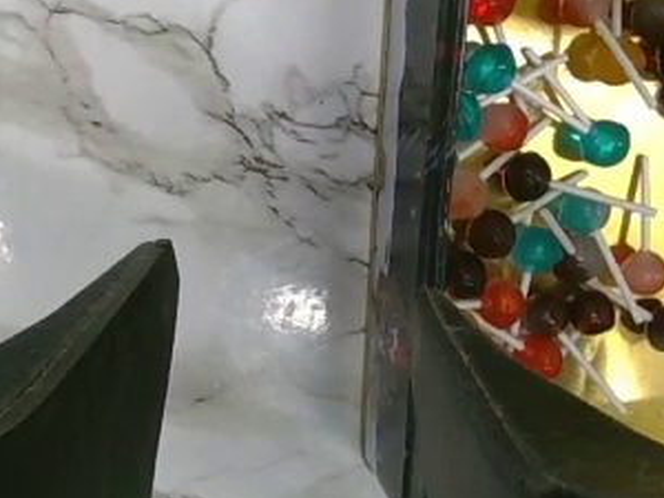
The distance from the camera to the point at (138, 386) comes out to 12.3 cm.
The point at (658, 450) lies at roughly 8.3 cm from the camera.
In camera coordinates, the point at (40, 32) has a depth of 21.8 cm.
